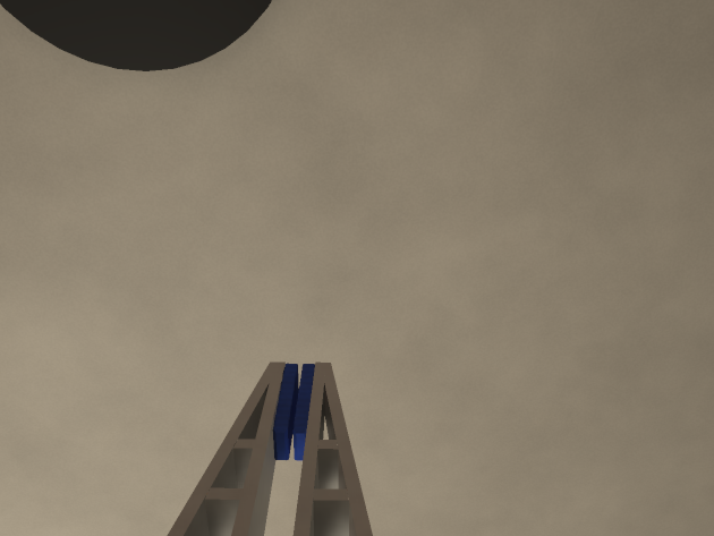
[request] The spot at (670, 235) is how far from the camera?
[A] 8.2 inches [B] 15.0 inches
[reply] [A] 8.2 inches
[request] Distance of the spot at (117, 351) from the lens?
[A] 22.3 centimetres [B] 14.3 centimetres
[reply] [A] 22.3 centimetres
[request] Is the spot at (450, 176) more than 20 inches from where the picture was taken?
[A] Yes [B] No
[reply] [B] No
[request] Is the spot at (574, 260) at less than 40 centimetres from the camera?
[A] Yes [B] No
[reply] [A] Yes
